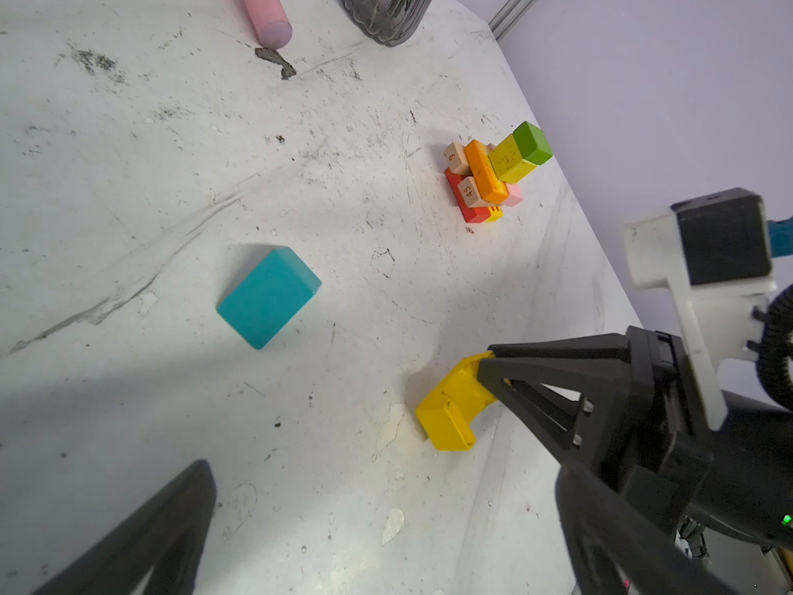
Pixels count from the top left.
lateral/vertical alignment correction for the teal block near (281, 284)
left 5.2 centimetres; up 1.2 centimetres
lateral/vertical alignment correction for the pink block near (516, 197)
right 13.7 centimetres; up 0.6 centimetres
lateral/vertical alignment correction for the green block near (530, 138)
right 13.3 centimetres; up 6.1 centimetres
What is the forward (approach-axis) distance from the jaw tips to the pink block near (516, 197)?
29.1 centimetres
How far is the teal block near (281, 284) beyond where the jaws currently end, along the gripper axis?
9.3 centimetres
What depth does the camera see the green block near (530, 138) at?
30.9 centimetres
